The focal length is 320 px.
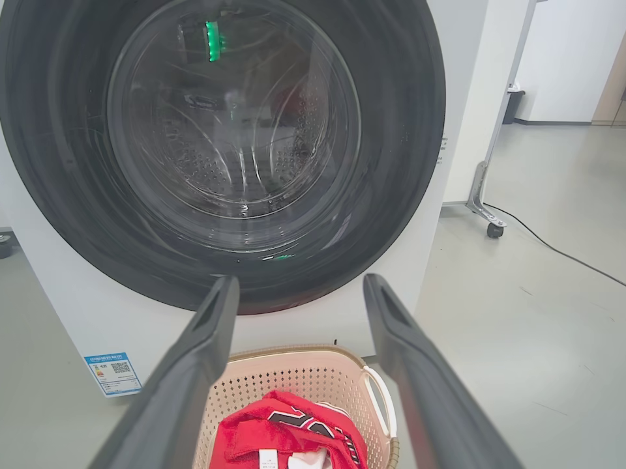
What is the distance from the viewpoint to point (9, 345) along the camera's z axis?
626 mm

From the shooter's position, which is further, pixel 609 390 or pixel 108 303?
pixel 609 390

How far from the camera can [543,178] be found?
5.584 feet

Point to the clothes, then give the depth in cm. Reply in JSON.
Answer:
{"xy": [270, 430], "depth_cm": 43.6}

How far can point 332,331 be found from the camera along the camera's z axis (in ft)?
1.88

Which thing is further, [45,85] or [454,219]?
[454,219]

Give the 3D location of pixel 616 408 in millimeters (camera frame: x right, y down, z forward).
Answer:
(561, 321, 592)

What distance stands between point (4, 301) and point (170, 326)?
1.920 feet

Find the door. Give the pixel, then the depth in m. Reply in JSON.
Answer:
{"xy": [400, 163], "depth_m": 0.397}

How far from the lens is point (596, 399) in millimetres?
605

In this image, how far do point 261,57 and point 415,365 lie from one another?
386 mm

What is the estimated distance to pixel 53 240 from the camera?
38.2 centimetres

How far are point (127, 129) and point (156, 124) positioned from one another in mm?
36

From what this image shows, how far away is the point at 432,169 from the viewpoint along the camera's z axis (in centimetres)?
39.7

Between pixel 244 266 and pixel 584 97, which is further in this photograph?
pixel 584 97

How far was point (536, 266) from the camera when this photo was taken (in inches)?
38.95

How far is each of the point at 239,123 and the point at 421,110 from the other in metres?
0.22

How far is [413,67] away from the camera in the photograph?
0.34 meters

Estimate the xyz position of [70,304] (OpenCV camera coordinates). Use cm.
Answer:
(-34.6, 10.1, 43.4)
